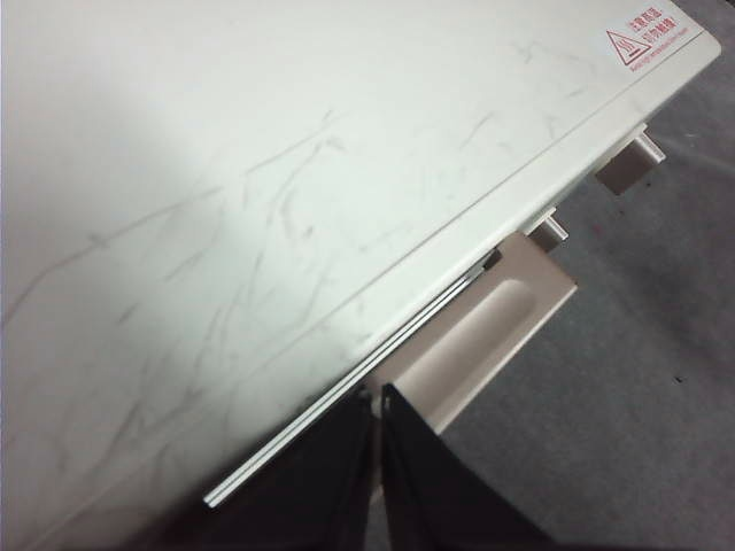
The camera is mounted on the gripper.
Question: how far away is the handle at (489, 328) from the camera in this shot
[cm] Digits only.
Answer: 15.1

Question: From where the camera sits, does pixel (334, 482) lie nearer than pixel (244, 119)? Return a boolean.
Answer: True

Question: Between pixel (167, 297) and pixel (108, 53), which is nearer the lens?
Answer: pixel (167, 297)

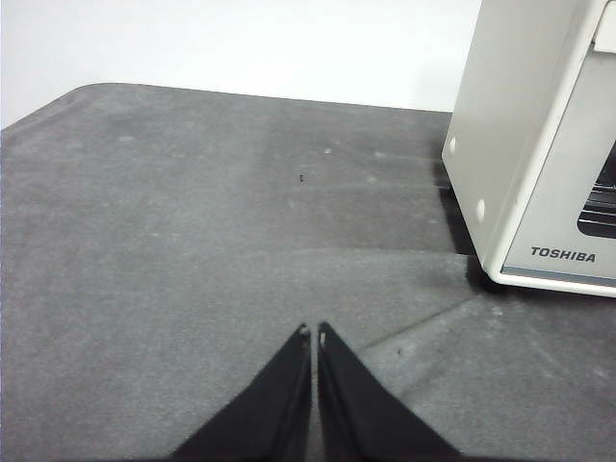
Question: how far away is the dark grey felt table at (193, 242) from the camera in this shot
[cm] Digits only.
Answer: 33.9

Question: From where the camera sits, does pixel (214, 106) lie nearer than pixel (114, 261)? Return a boolean.
Answer: False

Question: Between pixel (193, 164) and pixel (431, 295), which is nearer the lens?
Answer: pixel (431, 295)

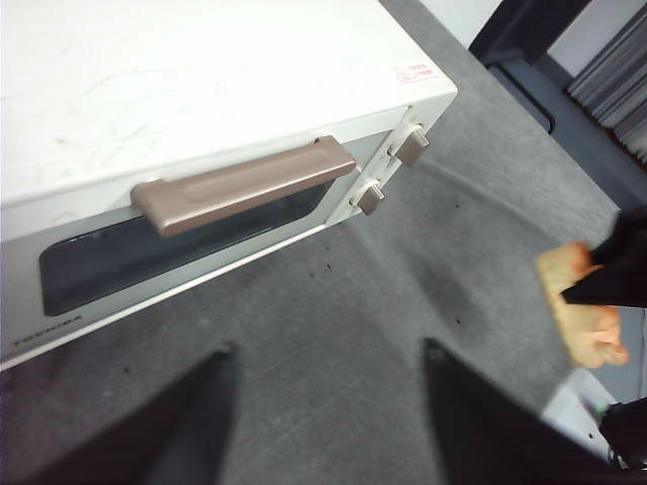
Question: how far away is the oven at (203, 91) from the camera in this shot
[cm] Digits only.
Answer: 25.6

Question: From where the camera sits, does the beige handle at (244, 182) lie nearer than pixel (111, 152)? Return a boolean.
Answer: False

Question: Between pixel (134, 453) and pixel (377, 470), which is nearer the lens?
Answer: pixel (134, 453)

